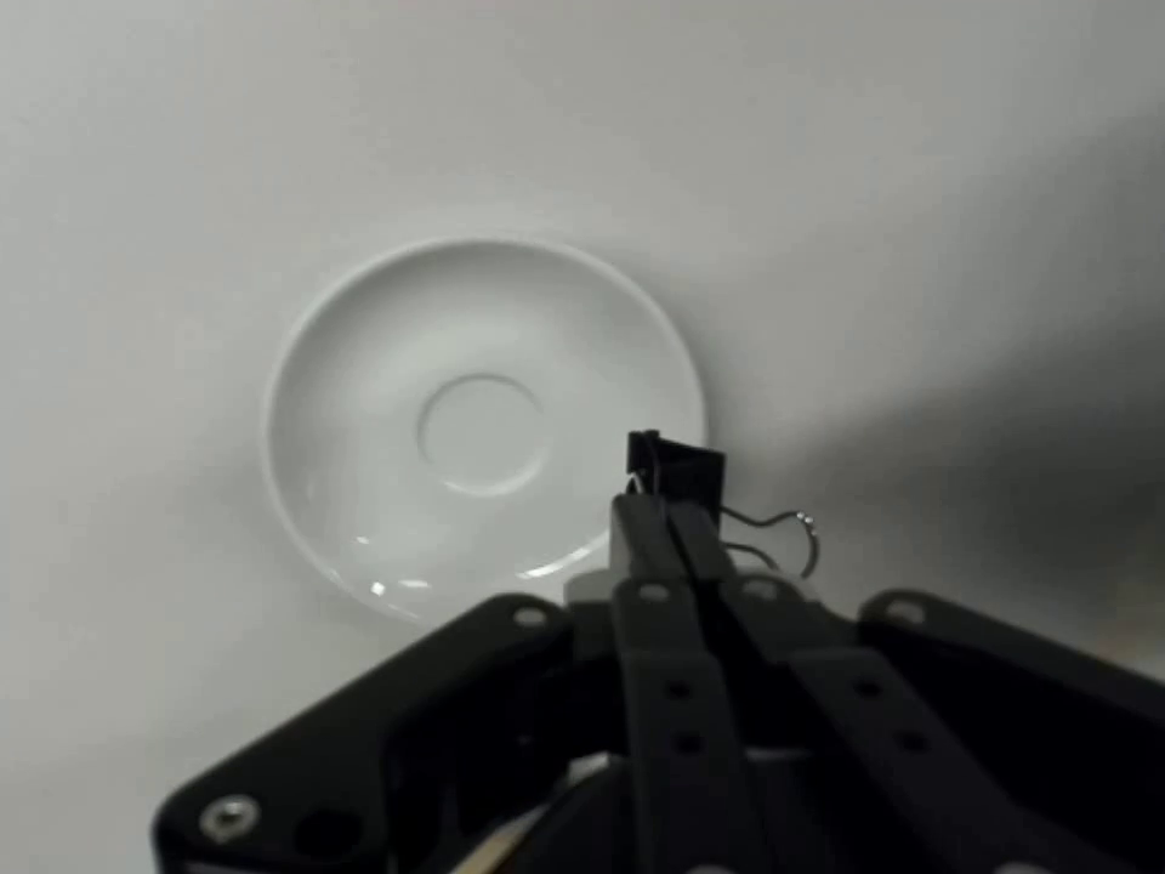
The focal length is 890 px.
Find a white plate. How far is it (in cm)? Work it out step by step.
Location: (483, 305)
Endpoints: (332, 581), (603, 264)
Size in the image = sqrt((603 - 332)^2 + (581 - 264)^2) = 417 px
Actual size: about 11.5 cm
Depth = focal length * actual size / size in the image = 890 * 11.5 / 417 = 24.5 cm
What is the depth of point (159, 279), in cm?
23.5
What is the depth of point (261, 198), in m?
0.225
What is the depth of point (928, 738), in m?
0.090
